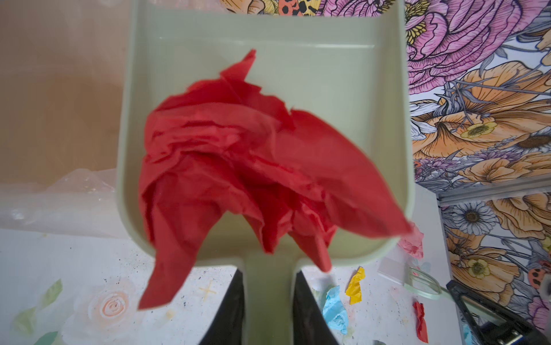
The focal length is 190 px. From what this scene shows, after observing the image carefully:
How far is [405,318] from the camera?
1.708 feet

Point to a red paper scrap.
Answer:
[238, 167]

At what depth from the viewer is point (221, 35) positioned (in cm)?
10.2

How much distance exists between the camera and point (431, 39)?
0.345 metres

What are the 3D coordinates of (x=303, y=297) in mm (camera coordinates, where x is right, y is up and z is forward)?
(13, -46, 73)

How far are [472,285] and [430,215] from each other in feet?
0.807

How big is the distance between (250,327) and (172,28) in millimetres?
133

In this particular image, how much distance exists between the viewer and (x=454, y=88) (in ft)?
1.358

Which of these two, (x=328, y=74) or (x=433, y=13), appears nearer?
(x=328, y=74)

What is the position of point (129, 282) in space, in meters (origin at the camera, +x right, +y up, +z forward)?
(-0.223, -0.174, 0.311)

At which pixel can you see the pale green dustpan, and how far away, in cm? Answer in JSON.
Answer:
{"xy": [328, 89], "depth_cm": 10.5}

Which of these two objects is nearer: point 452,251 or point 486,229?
point 486,229

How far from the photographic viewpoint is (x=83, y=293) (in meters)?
0.286

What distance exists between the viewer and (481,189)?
0.711 meters

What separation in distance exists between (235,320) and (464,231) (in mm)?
1024

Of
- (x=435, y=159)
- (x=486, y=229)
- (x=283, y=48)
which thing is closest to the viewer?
(x=283, y=48)

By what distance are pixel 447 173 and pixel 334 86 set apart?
2.709ft

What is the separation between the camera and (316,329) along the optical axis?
6.1 centimetres

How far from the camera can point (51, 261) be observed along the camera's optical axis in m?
0.282
